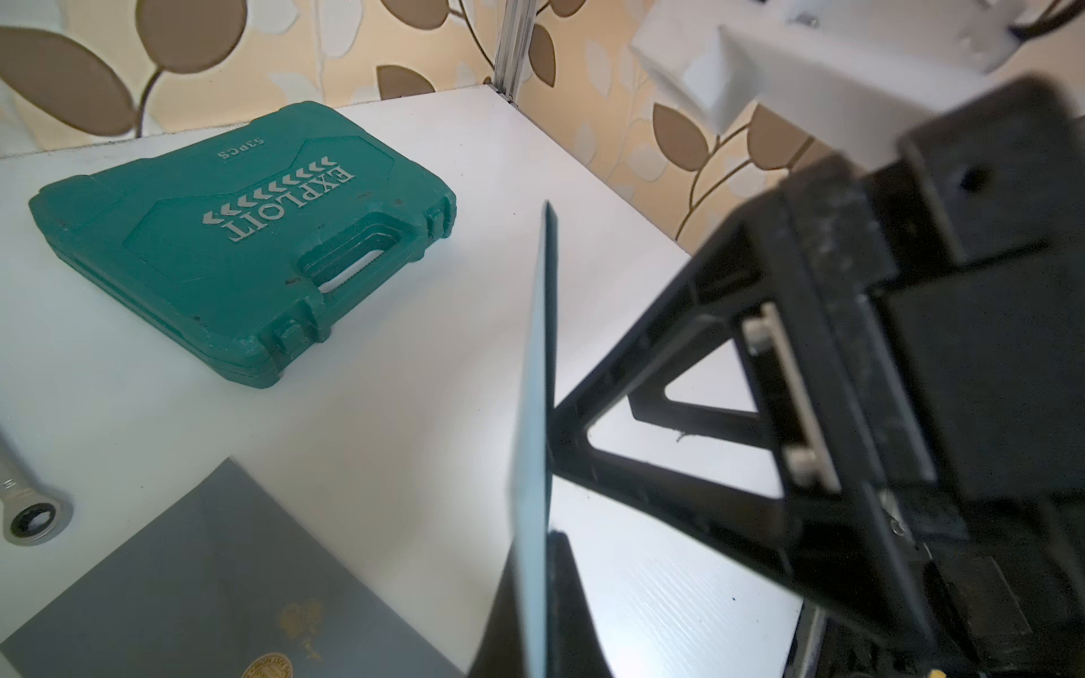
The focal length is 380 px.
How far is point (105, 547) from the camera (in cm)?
21.1
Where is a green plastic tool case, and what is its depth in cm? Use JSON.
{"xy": [212, 231], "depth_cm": 27.6}
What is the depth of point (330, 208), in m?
0.320
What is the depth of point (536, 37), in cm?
63.6
